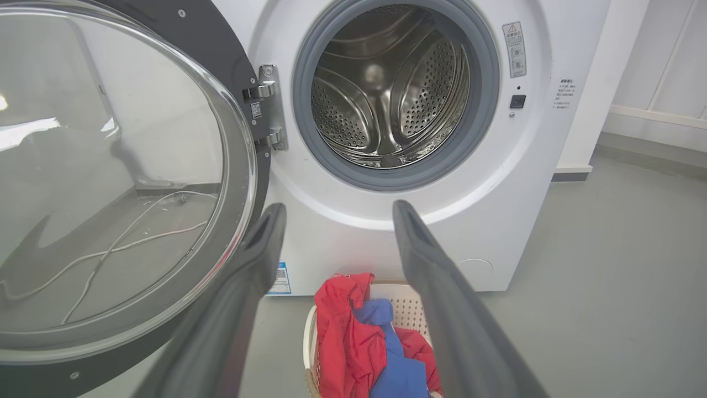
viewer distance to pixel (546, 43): 393 mm
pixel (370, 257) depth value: 595 mm
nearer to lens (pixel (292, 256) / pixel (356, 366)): pixel (356, 366)
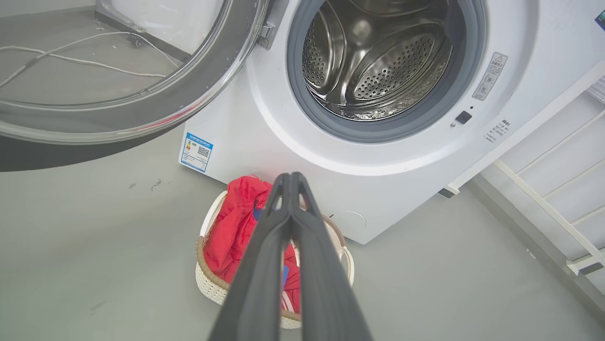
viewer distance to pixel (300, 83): 463 mm
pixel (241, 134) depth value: 533 mm
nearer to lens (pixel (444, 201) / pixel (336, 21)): pixel (336, 21)
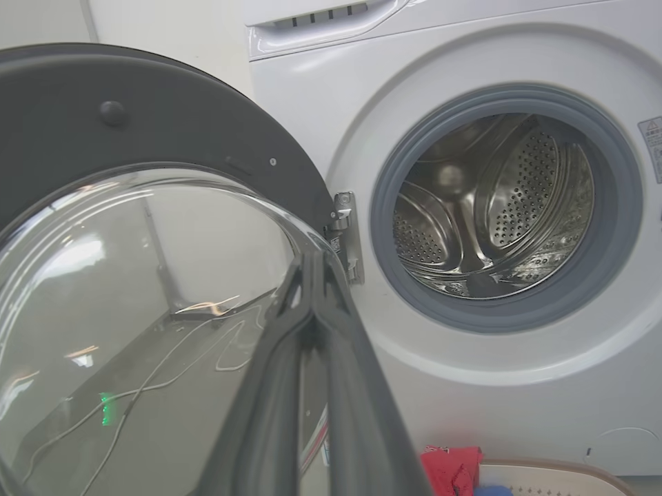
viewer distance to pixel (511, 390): 513 mm
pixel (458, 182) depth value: 797 mm
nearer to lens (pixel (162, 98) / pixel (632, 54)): pixel (162, 98)
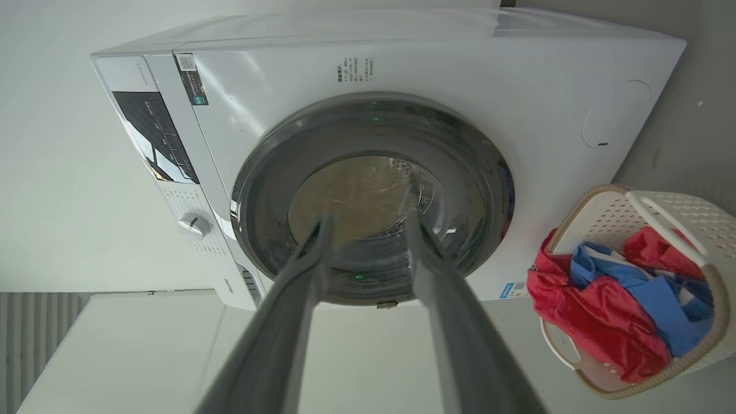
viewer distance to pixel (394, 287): 635 mm
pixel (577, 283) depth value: 505 mm
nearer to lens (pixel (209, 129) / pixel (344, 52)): pixel (344, 52)
